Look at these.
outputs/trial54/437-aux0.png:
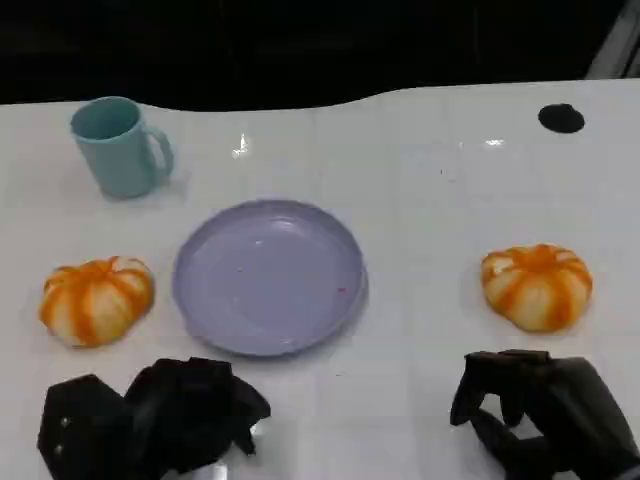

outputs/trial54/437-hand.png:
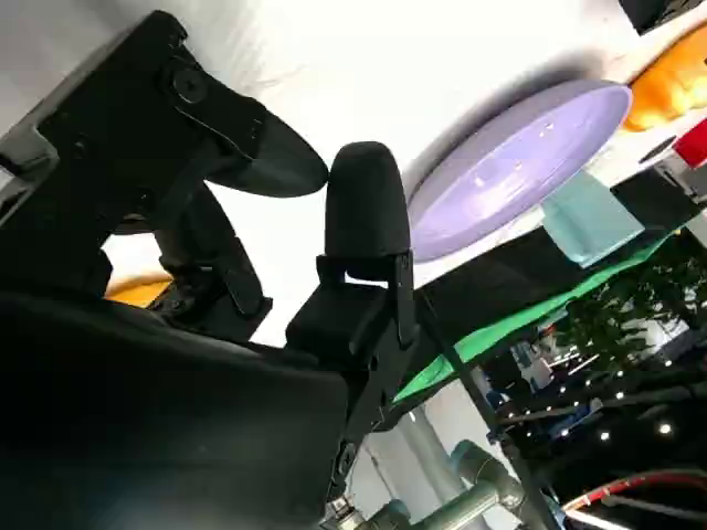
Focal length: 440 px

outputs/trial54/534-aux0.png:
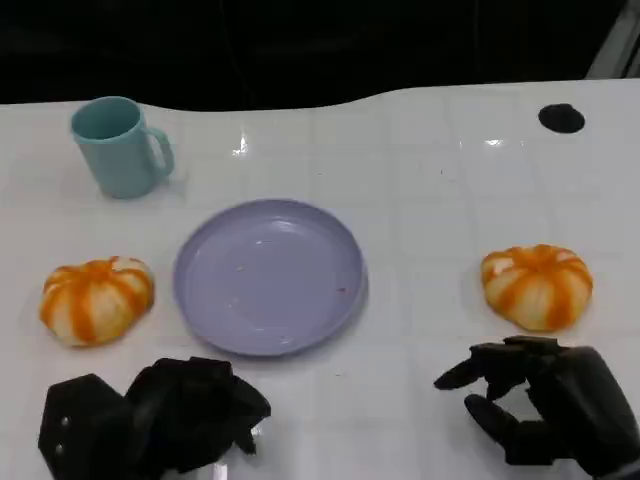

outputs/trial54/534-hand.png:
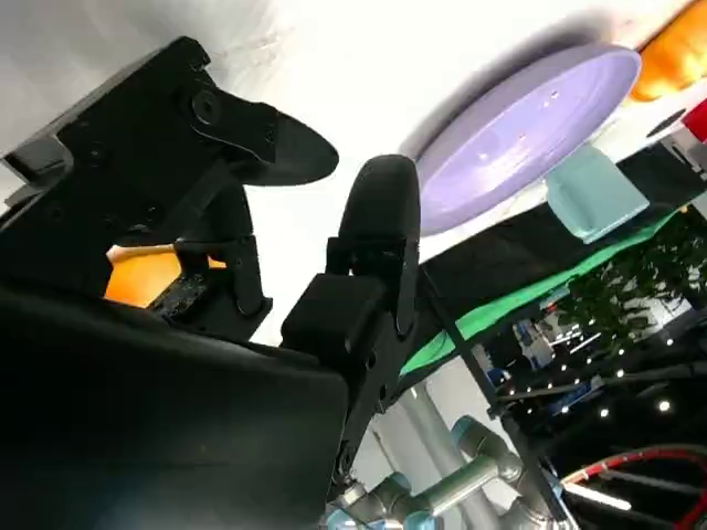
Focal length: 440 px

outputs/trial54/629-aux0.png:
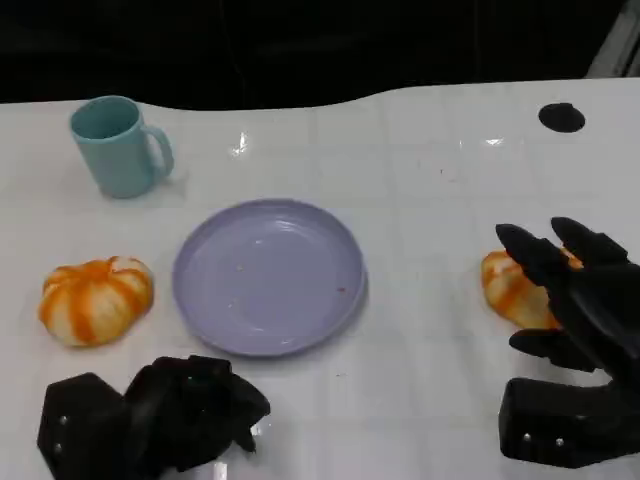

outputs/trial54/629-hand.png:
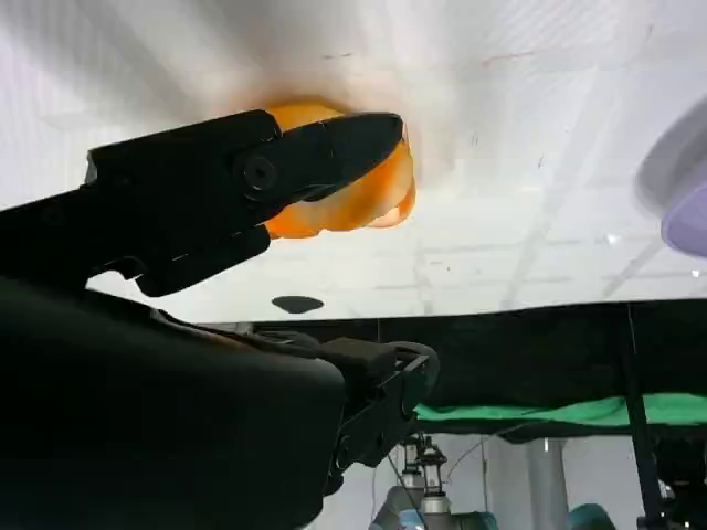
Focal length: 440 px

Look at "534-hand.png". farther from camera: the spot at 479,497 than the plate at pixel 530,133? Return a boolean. True
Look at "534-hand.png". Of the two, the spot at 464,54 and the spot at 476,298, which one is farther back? The spot at 476,298
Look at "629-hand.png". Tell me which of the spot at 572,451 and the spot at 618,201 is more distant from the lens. The spot at 572,451
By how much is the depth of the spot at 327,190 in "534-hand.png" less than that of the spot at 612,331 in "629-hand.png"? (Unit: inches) 19.4in
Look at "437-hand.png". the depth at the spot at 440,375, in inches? 39.5in
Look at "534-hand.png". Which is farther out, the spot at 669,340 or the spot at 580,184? The spot at 669,340
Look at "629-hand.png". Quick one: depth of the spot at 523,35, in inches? 6.0in
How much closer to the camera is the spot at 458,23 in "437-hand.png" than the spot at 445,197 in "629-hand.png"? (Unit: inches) 3.1in
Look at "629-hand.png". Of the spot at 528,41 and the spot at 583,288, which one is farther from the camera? The spot at 583,288
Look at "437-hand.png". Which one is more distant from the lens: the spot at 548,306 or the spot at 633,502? The spot at 633,502
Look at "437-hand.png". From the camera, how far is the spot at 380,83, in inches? 7.4in
